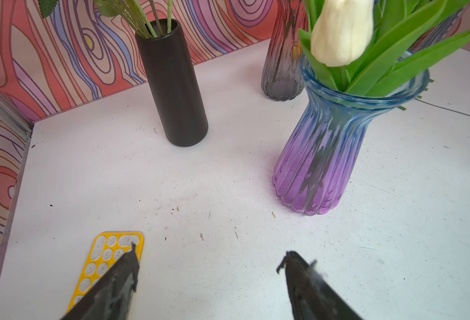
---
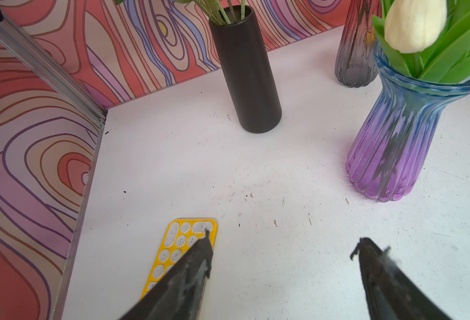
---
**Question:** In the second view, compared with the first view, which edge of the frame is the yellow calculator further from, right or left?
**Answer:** left

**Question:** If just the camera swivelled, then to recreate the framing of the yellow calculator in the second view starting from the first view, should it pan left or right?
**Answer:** left

